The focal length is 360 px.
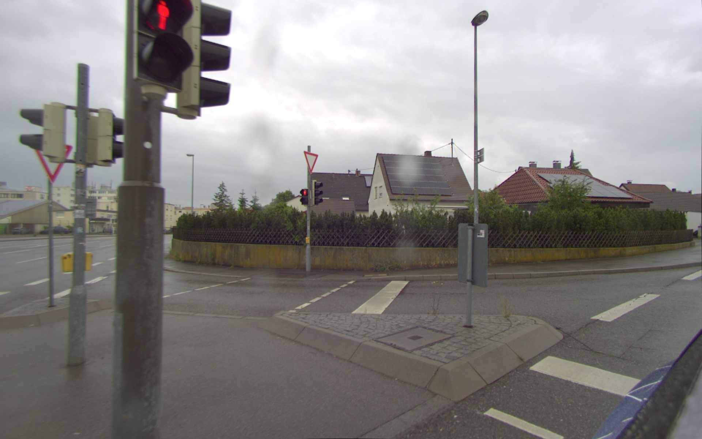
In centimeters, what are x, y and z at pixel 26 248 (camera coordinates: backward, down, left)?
(-2511, 218, 2213)

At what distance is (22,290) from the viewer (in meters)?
9.27

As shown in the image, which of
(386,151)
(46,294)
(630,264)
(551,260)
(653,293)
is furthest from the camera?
(386,151)

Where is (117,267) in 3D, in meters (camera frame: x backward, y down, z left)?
(-15.08, 2.10, 9.49)

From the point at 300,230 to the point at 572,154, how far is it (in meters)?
47.5

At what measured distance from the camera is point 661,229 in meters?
15.4

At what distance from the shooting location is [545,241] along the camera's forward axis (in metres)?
12.6

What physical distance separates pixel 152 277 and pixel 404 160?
29.8 meters

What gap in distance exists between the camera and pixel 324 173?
5836 centimetres

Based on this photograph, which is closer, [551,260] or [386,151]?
[551,260]

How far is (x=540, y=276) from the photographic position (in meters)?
10.1

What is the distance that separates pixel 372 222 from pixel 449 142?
30324 mm

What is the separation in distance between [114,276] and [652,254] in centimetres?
1929

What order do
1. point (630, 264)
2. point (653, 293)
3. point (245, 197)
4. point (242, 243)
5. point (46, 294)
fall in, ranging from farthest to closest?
point (245, 197), point (242, 243), point (630, 264), point (46, 294), point (653, 293)

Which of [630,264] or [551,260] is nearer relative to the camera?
[630,264]

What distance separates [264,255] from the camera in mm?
13904

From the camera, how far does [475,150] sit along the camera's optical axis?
11887 mm

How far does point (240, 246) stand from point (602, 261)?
12.7 m

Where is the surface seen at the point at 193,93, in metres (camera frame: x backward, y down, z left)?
(-2.54, -0.82, 1.07)

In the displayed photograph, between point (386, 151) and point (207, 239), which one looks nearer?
point (207, 239)

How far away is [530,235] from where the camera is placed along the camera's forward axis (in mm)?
12475

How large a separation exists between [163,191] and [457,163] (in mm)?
39811

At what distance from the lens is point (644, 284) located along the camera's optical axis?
8.11 meters
